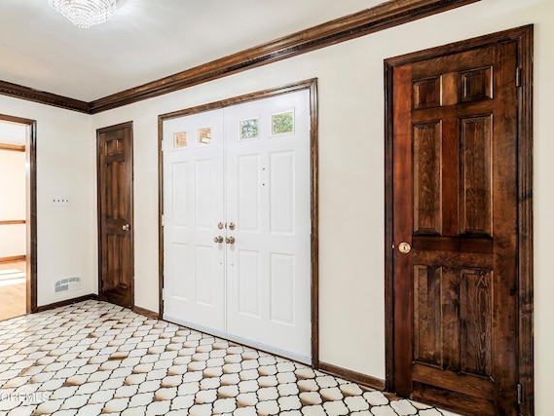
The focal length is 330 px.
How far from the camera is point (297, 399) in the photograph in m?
2.14

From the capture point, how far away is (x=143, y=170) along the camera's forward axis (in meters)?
3.72

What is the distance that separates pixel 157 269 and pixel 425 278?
2696 mm

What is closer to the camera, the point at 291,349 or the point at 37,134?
the point at 291,349

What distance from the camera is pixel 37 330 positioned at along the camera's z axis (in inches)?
126

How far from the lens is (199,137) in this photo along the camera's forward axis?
10.7 feet

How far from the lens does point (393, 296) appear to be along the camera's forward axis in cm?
222

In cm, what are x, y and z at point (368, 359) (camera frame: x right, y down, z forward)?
(63, 105, 232)

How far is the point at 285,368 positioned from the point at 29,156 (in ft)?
12.0

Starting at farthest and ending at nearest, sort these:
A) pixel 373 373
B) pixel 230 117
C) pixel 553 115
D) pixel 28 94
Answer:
1. pixel 28 94
2. pixel 230 117
3. pixel 373 373
4. pixel 553 115

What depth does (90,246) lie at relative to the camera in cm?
431

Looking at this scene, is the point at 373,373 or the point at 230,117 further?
the point at 230,117

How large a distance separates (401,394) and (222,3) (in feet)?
9.11

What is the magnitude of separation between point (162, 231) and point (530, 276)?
3100 millimetres

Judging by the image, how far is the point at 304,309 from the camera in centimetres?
262

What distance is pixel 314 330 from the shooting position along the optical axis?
252 centimetres

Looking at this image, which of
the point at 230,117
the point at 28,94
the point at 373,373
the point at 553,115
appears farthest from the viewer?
the point at 28,94

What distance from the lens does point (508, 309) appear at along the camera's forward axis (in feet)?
6.23

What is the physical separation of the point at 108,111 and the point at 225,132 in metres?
1.98

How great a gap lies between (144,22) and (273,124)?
1177 mm

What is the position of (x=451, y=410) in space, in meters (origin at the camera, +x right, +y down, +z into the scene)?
(1.05, 1.22, 2.06)

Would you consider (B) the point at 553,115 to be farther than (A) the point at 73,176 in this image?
No

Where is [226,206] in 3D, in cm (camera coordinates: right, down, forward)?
(-47, -2, 306)
